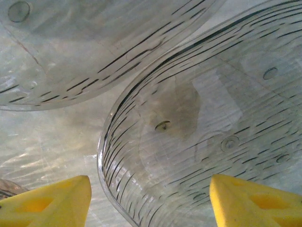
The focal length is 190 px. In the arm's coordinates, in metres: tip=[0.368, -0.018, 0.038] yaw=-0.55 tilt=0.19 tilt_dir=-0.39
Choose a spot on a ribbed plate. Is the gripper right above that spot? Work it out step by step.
Ribbed plate: at (203, 118)
Going straight down, the gripper lands at: (143, 159)
Gap right in the picture: about 0.034 m
Gap up in the picture: about 0.025 m
Picture right, in the arm's axes = (cos(yaw), sin(yaw)) = (cos(-0.55), sin(-0.55)) = (0.853, -0.523)
Picture up, in the arm's axes = (-sin(yaw), cos(yaw)) = (0.523, 0.853)
Move = gap right * picture right + gap up * picture up = 0.034 * (0.853, -0.523) + 0.025 * (0.523, 0.853) = (0.042, 0.004) m
New position = tip + move = (0.368, -0.018) + (0.042, 0.004) = (0.410, -0.014) m
Distance to move = sqrt(0.042^2 + 0.004^2) = 0.042 m
Lined up (within 0.02 m)? 0.042 >= 0.02, so no
